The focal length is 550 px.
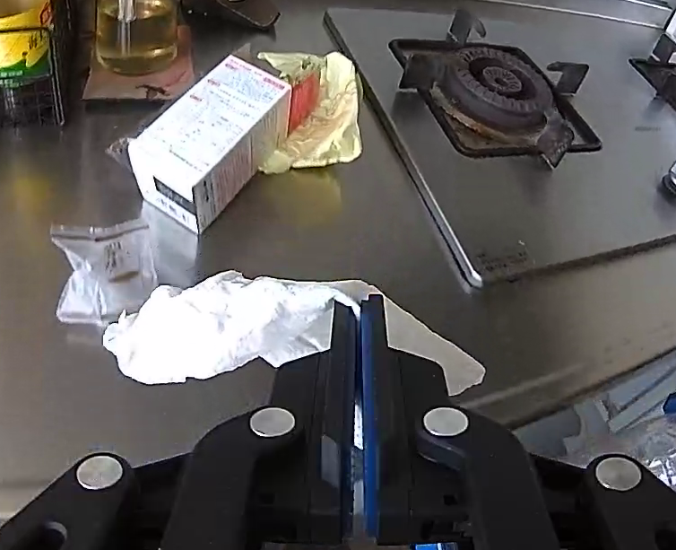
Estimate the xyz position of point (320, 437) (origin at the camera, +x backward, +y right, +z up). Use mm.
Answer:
(-86, -3, -26)

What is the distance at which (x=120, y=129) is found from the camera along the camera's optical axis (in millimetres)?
419

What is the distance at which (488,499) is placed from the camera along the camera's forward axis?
6.7 centimetres

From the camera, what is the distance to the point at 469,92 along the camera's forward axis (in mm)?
509

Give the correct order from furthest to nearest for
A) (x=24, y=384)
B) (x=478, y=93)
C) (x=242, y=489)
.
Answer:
(x=478, y=93) > (x=24, y=384) > (x=242, y=489)

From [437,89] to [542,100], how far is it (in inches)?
4.49

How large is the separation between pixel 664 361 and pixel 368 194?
0.945 feet

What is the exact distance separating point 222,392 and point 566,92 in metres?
0.509

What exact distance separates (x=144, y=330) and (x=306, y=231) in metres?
0.241

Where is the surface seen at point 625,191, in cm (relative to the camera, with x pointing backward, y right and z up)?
(-50.0, 29.1, 7.5)

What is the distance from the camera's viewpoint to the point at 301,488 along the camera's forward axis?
0.077 meters

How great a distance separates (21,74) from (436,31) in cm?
47.1

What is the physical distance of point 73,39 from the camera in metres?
0.454

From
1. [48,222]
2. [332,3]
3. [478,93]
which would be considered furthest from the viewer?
[332,3]

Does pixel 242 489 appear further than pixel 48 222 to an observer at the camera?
No

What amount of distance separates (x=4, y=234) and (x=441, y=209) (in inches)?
12.97

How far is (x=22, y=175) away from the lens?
368 millimetres

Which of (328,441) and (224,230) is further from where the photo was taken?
(224,230)

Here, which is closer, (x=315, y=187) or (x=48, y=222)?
(x=48, y=222)

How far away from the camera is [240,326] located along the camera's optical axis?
0.160 metres

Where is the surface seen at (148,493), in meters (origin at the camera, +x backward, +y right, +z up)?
(-0.076, -0.029, -0.034)

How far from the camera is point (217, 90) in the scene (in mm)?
360

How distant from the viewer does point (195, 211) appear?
13.58 inches
